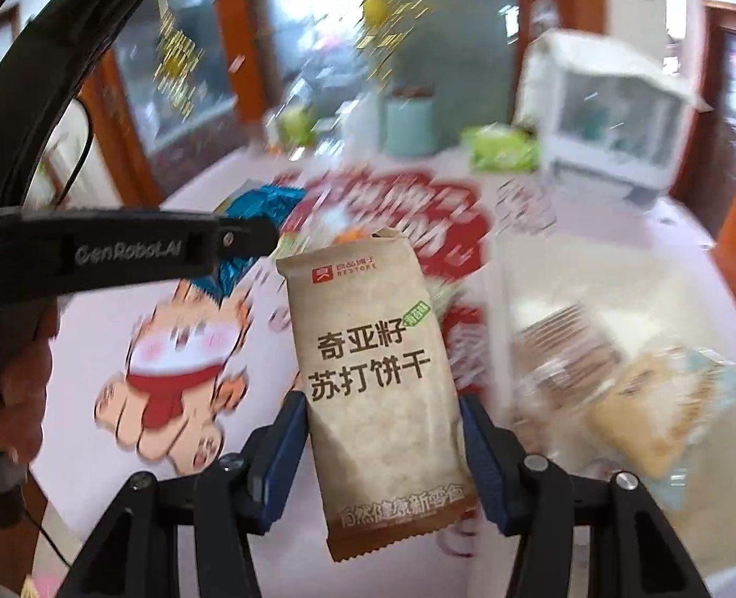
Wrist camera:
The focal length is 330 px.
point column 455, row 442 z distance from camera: 10.9 cm
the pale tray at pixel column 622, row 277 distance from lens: 25.6 cm
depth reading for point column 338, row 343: 12.2 cm
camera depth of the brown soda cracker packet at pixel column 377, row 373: 11.7 cm
